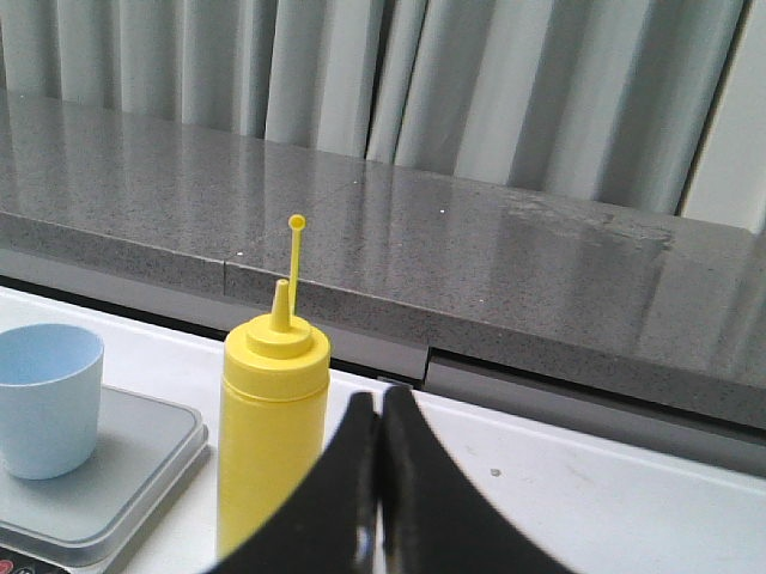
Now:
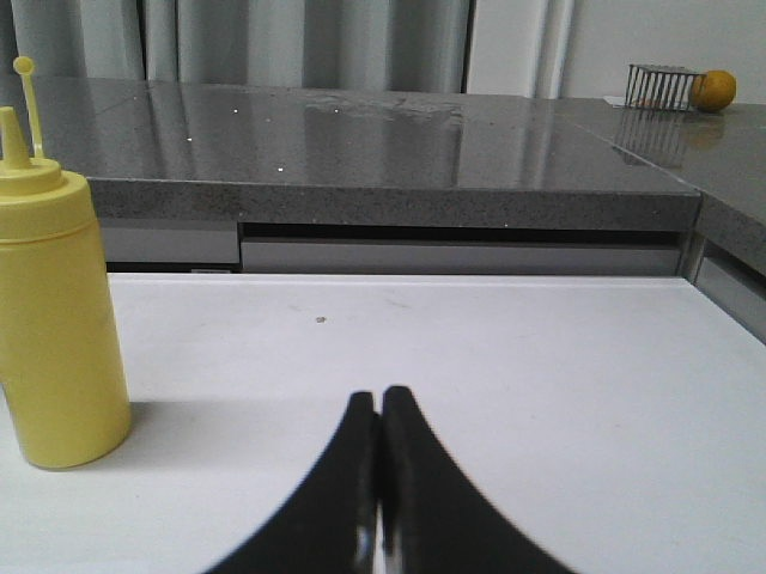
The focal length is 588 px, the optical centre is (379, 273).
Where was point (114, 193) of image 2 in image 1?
[330, 299]
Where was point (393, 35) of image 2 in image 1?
[612, 148]
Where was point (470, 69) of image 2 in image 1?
[692, 194]
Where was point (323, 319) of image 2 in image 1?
[498, 473]
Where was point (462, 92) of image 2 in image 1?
[678, 211]
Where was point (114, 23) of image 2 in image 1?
[349, 106]
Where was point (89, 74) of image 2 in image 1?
[318, 146]
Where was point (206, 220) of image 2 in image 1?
[403, 338]
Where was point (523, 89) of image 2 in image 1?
[751, 219]
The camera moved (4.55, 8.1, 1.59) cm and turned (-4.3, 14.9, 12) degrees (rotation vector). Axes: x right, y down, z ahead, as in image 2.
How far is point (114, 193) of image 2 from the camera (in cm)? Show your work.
In image 1: (330, 299)
Lens distortion: small
Without the rotation = (330, 299) rotated by (4.3, -14.9, -12) degrees = (172, 282)
Shift in y = 282 - 193 = 89 px
Pixels from centre = 282 - 273 = 9 px
Depth = (focal length * move down - pixels from centre * move ahead) / shift = (588 * 8.1 - 9 * 1.59) / 89 = (4762.8 - 14.31) / 89 = 4748.49 / 89 = 53.4 cm
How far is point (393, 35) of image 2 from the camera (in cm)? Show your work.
In image 1: (612, 148)
Lens distortion: small
Without the rotation = (612, 148) rotated by (4.3, -14.9, -12) degrees = (419, 81)
Shift in y = 81 - 35 = 46 px
Pixels from centre = 81 - 273 = -192 px
Depth = (focal length * move down - pixels from centre * move ahead) / shift = (588 * 8.1 - (-192) * 1.59) / 46 = (4762.8 - (-305.28)) / 46 = 5068.08 / 46 = 110.2 cm
